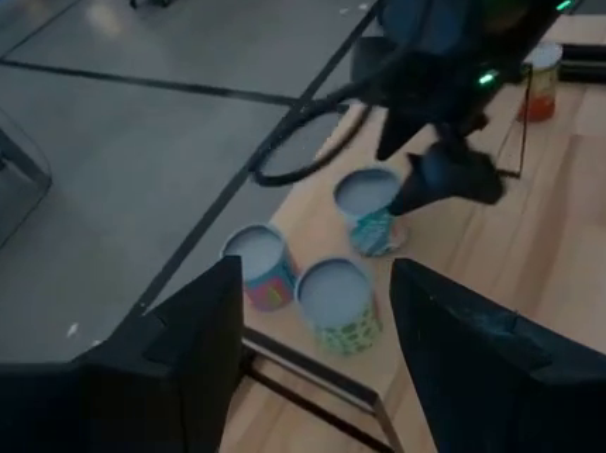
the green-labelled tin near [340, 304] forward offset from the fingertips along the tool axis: 22.0 centimetres
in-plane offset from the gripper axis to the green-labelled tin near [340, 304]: 3.3 centimetres right / 14.5 centimetres down
